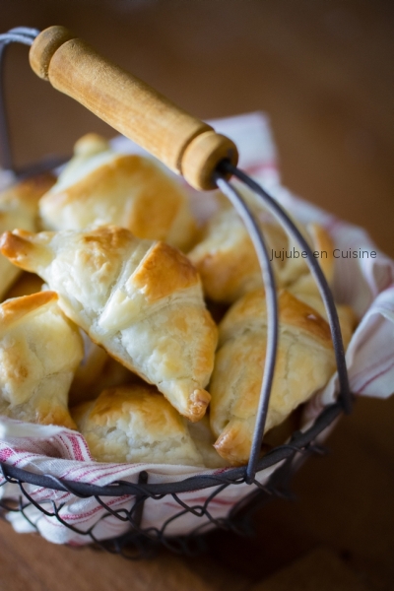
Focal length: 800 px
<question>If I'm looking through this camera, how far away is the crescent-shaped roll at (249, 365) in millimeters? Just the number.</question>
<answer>336</answer>
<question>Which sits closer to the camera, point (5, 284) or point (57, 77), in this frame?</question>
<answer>point (57, 77)</answer>
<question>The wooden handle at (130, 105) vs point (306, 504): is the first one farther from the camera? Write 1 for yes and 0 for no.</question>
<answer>0</answer>
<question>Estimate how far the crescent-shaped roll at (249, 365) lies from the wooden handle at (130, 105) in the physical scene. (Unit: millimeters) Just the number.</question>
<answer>118</answer>
